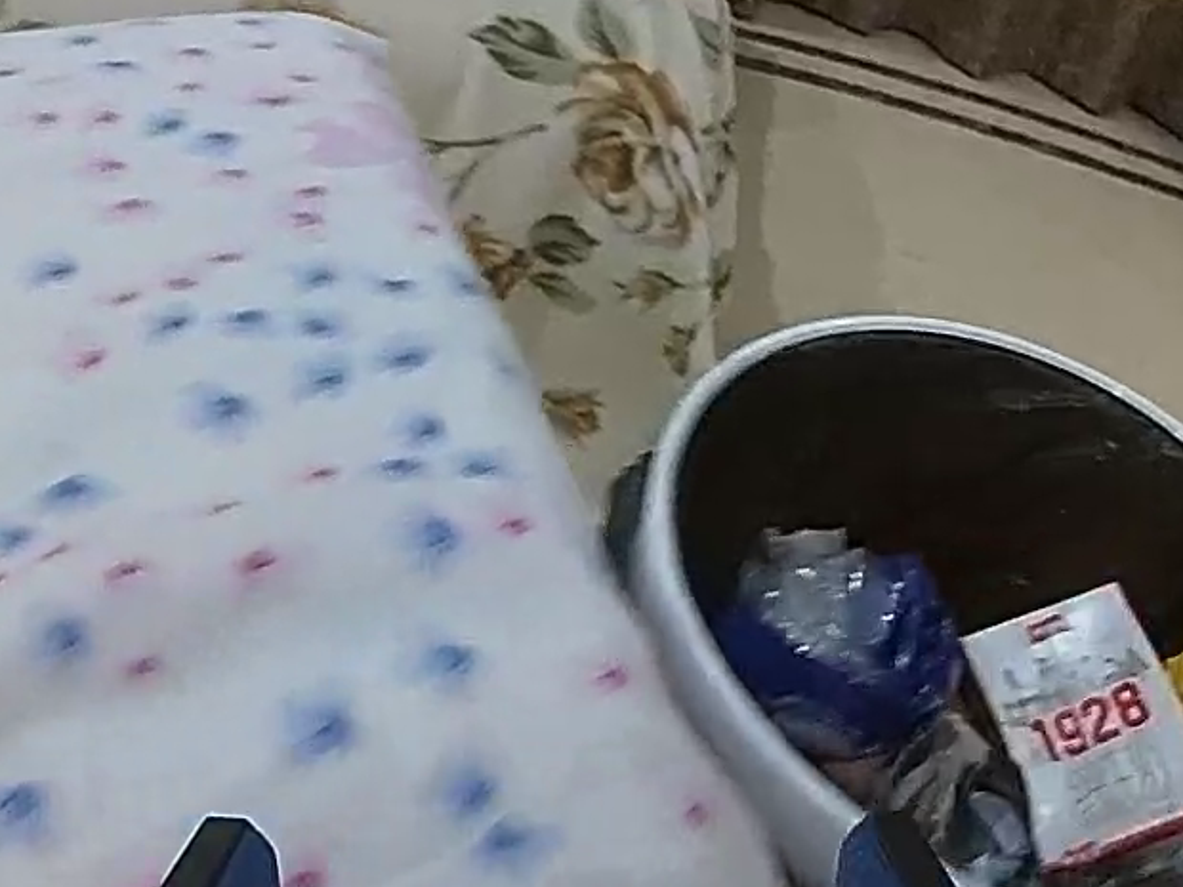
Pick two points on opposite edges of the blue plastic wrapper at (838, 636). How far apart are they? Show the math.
Physical size ≈ 5.5 cm
Opposite edges: (755, 553), (928, 726)
Size in pixels = √((928 - 755)² + (726 - 553)²) = 245 px
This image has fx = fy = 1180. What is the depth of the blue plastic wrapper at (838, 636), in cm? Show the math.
Distance = focal length × physical size / size in pixels = 1180 × 5.5 / 245 = 26.5 cm
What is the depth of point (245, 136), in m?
0.318
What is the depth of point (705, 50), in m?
0.807
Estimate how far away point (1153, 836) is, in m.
0.231
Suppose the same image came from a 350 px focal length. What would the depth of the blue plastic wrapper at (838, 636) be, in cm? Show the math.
Distance = focal length × physical size / size in pixels = 350 × 5.5 / 245 = 7.9 cm
